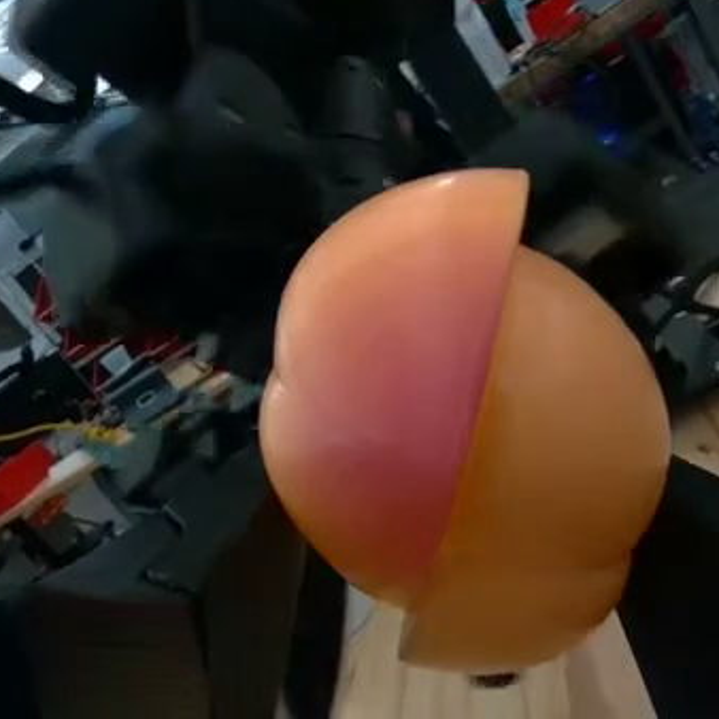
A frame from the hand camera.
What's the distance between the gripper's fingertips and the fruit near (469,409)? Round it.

About 4cm.

